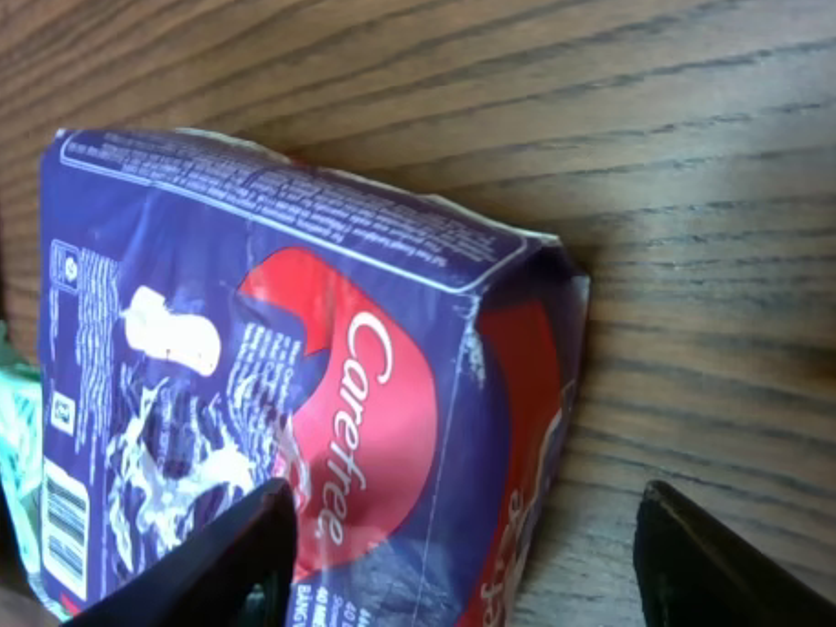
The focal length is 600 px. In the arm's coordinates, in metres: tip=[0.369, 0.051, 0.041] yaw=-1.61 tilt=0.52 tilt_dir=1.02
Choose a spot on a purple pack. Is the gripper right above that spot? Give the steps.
Purple pack: at (311, 331)
Where the gripper would land: (461, 513)
Error right in the picture ≈ -0.024 m
Error up in the picture ≈ 0.028 m
Picture right, in the arm's axes = (cos(yaw), sin(yaw)) = (cos(-1.61), sin(-1.61)) = (-0.039, -0.999)
Picture up, in the arm's axes = (-sin(yaw), cos(yaw)) = (0.999, -0.039)
Move = error right × picture right + error up × picture up = -0.024 × (-0.039, -0.999) + 0.028 × (0.999, -0.039) = (0.029, 0.023) m
Target = tip + move = (0.369, 0.051) + (0.029, 0.023) = (0.398, 0.074) m
Distance to move = √(0.029² + 0.023²) = 0.037 m
Lined up (within 0.02 m)? 0.037 ≥ 0.02, so no
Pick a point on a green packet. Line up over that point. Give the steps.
Green packet: at (2, 379)
Where the gripper would land: (461, 513)
Error right in the picture ≈ -0.182 m
Error up in the picture ≈ -0.013 m (measured in the arm's xy plane; from this camera angle, the point appears above the landing spot)
Picture right, in the arm's axes = (cos(yaw), sin(yaw)) = (cos(-1.61), sin(-1.61)) = (-0.039, -0.999)
Picture up, in the arm's axes = (-sin(yaw), cos(yaw)) = (0.999, -0.039)
Move = error right × picture right + error up × picture up = -0.182 × (-0.039, -0.999) + (-0.013) × (0.999, -0.039) = (-0.006, 0.182) m
Target = tip + move = (0.369, 0.051) + (-0.006, 0.182) = (0.363, 0.233) m
Distance to move = √((-0.006)² + 0.182²) = 0.182 m
Lined up already (within 0.02 m)? 0.182 ≥ 0.02, so no
